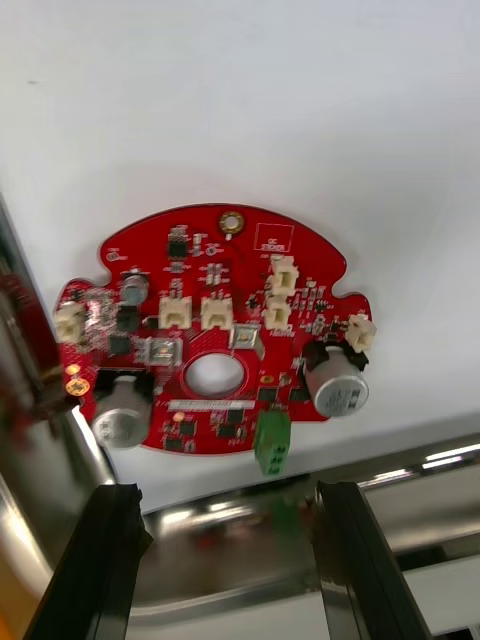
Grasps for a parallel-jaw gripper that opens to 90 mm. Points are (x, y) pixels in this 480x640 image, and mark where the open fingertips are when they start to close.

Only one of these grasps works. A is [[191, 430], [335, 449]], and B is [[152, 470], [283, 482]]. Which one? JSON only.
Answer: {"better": "A", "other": "misses"}

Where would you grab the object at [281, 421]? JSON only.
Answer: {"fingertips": [[224, 426], [312, 440]]}

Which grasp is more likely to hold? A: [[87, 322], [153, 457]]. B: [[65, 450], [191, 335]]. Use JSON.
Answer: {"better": "A", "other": "blocked"}

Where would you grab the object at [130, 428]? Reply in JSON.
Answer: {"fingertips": [[54, 387], [188, 408]]}

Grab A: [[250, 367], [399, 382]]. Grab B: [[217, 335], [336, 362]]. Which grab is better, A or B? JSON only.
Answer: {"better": "A", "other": "finger_hits_object"}

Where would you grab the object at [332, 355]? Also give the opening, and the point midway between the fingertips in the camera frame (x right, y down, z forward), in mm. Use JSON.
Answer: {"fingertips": [[276, 347], [390, 367]], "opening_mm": 38, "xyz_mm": [32, 14, 118]}

